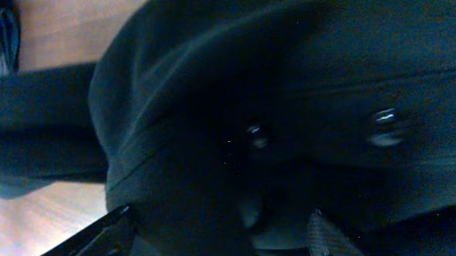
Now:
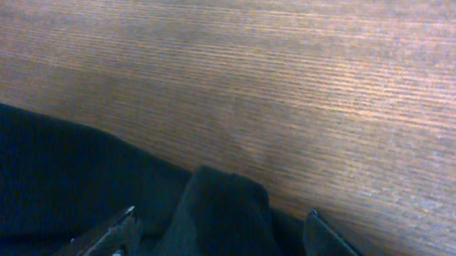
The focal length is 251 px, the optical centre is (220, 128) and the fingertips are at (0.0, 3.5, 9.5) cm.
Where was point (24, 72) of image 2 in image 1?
[73, 34]
